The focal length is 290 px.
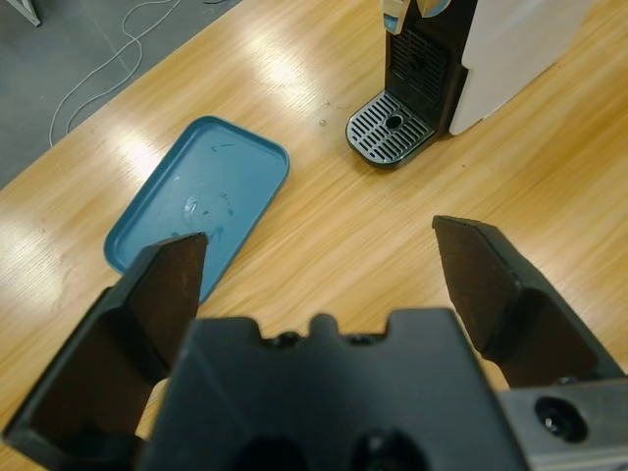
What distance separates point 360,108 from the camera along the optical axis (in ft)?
1.228

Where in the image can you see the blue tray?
(201,201)

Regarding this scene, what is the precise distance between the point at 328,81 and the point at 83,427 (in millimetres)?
433

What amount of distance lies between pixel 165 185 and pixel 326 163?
0.221m

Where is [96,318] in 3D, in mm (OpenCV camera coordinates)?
(-53, 15, 68)

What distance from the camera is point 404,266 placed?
312 millimetres

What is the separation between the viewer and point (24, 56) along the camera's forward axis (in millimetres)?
1888

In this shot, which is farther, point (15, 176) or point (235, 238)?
point (15, 176)

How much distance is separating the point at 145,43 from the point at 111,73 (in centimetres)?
25.9

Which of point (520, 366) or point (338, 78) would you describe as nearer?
point (520, 366)

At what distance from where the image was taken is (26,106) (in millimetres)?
1731

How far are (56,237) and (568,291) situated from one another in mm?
629

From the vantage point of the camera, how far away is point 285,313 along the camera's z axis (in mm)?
322

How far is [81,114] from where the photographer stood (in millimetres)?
1602

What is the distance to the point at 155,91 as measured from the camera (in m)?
0.445

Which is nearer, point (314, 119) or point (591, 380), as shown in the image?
point (591, 380)

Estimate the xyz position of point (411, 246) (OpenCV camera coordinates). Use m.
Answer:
(0.099, -0.008, 0.316)

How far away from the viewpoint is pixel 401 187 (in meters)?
0.336
